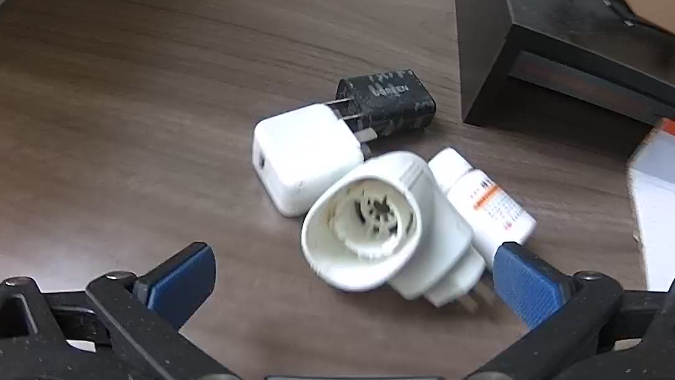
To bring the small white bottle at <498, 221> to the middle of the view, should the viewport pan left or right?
Right.

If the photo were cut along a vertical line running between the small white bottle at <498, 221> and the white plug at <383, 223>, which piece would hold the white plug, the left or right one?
Left.

